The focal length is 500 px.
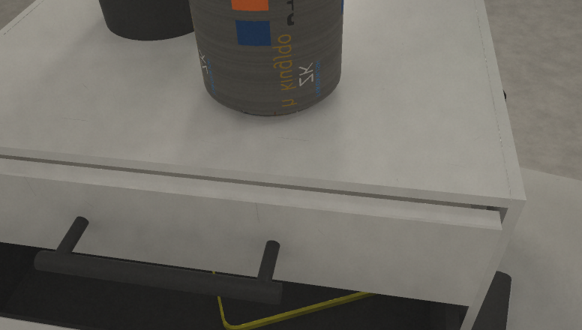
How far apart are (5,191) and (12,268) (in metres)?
0.131

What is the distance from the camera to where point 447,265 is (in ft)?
0.863

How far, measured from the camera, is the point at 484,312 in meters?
0.632

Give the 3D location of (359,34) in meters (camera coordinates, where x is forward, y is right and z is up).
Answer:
(0.355, 0.049, 0.093)

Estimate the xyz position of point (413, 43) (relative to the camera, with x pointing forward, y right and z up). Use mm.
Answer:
(343, 84, 83)

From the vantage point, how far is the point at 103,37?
1.199ft

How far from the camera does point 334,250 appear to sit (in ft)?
0.892

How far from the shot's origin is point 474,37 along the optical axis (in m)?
0.346

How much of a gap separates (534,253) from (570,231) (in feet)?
0.247

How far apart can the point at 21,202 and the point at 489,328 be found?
1.791 ft

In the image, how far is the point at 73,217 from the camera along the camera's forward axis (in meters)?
0.295

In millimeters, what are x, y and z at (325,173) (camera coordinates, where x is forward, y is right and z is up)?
(255, 17, -4)

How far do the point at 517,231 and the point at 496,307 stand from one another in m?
0.148

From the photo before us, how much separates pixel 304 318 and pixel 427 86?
189 mm

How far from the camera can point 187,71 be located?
0.329m

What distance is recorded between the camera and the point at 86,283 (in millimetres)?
398

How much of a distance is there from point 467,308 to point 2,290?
338mm

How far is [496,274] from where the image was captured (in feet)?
2.201
